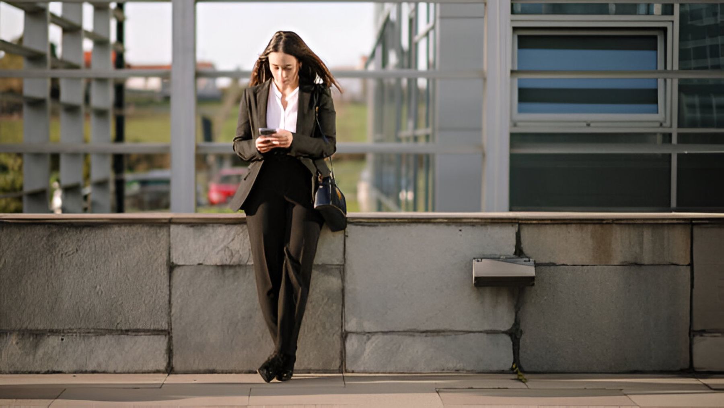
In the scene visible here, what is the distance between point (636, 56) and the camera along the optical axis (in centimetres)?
643

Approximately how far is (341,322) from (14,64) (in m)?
6.44

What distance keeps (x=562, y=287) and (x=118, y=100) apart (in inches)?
494

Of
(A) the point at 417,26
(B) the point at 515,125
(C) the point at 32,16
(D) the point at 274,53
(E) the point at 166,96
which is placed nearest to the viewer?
(D) the point at 274,53

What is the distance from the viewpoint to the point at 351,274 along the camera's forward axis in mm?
5828

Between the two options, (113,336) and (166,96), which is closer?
(113,336)

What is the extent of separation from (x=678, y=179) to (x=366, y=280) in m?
2.29

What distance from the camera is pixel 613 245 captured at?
591 centimetres

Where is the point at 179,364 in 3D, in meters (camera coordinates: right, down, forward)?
(-1.13, 1.00, 5.82)

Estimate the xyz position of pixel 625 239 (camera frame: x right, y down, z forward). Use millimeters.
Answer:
(1667, 224, 5914)

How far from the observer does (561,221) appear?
5891 millimetres

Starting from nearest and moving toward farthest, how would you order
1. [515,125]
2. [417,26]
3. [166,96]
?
[515,125] < [417,26] < [166,96]

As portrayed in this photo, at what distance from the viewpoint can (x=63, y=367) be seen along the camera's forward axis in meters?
5.79

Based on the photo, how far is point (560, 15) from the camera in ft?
20.9

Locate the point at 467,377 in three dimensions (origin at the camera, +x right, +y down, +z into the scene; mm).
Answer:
(659, 1080, 5828)

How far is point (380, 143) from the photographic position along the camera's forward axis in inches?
242

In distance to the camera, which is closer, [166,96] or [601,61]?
[601,61]

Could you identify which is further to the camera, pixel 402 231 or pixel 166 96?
pixel 166 96

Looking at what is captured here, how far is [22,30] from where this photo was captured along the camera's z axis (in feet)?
31.0

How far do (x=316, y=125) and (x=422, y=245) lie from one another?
102cm

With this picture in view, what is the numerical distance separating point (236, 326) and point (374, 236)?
1.02m

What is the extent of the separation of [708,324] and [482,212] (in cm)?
160

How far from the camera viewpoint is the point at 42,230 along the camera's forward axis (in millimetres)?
5754
